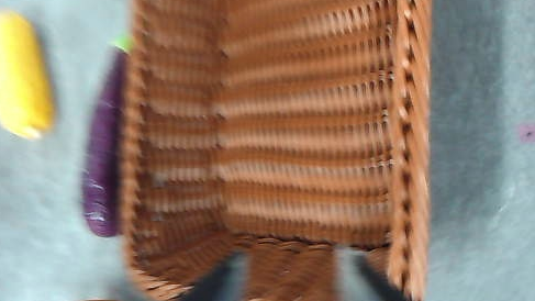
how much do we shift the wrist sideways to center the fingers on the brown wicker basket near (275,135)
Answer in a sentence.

The left/right gap between the gripper fingers and the brown wicker basket near (275,135) measures 16 millimetres to the left.

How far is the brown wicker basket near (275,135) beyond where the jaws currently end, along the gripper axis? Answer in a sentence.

The gripper's remaining advance to be level with the brown wicker basket near (275,135) is 184 millimetres.

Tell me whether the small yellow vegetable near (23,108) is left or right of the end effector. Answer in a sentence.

Compared with the jaws, the small yellow vegetable near (23,108) is off to the left.

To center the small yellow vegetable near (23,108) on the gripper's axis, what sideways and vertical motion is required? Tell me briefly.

Go 248 millimetres to the left and 41 millimetres down.

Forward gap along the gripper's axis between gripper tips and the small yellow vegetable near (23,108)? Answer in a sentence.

Measured along the approach axis, the fingertips are short of the small yellow vegetable near (23,108) by 332 millimetres.

